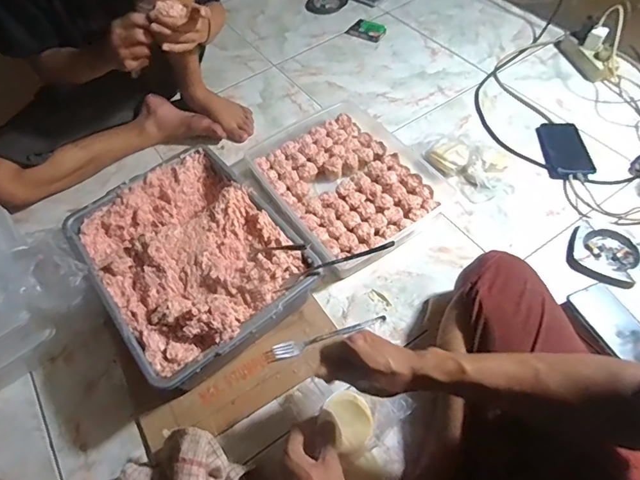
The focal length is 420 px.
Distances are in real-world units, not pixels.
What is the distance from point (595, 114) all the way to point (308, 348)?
0.840 m

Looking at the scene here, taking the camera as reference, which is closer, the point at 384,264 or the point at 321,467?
the point at 321,467

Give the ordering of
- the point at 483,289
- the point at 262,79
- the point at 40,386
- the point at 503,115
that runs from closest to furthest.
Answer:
the point at 483,289 < the point at 40,386 < the point at 503,115 < the point at 262,79

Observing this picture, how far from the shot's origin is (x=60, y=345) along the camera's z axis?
27.26 inches

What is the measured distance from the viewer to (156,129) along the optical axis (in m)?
0.949

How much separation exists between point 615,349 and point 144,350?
70.9 cm

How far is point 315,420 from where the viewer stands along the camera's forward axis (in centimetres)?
56.9

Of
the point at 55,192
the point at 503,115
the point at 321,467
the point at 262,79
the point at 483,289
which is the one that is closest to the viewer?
the point at 321,467

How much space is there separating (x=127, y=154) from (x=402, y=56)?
755 mm

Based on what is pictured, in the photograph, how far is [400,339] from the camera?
27.64 inches

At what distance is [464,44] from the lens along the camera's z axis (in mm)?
1151

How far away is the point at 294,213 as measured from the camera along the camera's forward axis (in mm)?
812

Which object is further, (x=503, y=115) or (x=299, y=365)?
(x=503, y=115)

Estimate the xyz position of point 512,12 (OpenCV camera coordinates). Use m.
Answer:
(0.533, -0.636, 1.206)

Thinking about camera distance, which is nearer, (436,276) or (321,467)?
(321,467)

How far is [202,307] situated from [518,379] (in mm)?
401

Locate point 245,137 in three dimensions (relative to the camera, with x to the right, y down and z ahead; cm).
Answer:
(-18.0, -24.5, 98.3)

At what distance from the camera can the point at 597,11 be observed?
3.432 ft

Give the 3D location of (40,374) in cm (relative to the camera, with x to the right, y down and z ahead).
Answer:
(-48.1, 23.2, 67.8)

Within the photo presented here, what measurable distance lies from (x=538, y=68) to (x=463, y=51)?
190mm

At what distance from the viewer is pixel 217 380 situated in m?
0.665

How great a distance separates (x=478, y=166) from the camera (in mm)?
867

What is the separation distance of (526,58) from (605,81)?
7.32 inches
